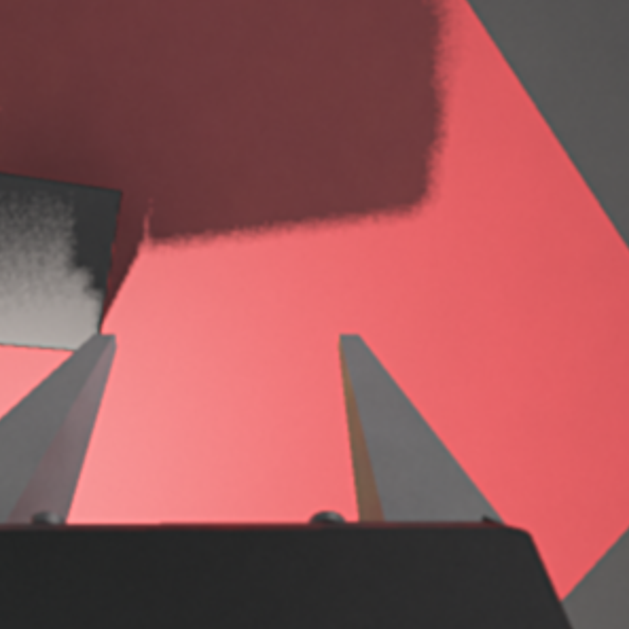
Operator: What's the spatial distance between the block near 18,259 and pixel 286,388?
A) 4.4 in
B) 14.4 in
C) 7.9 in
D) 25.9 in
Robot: A
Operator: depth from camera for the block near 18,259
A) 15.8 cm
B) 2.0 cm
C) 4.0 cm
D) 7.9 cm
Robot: A
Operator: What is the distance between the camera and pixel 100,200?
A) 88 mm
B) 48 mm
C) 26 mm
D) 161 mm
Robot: D
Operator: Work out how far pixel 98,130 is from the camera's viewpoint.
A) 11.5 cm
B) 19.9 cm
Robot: B
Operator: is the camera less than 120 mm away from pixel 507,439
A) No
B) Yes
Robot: A
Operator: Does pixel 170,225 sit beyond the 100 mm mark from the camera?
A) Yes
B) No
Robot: A
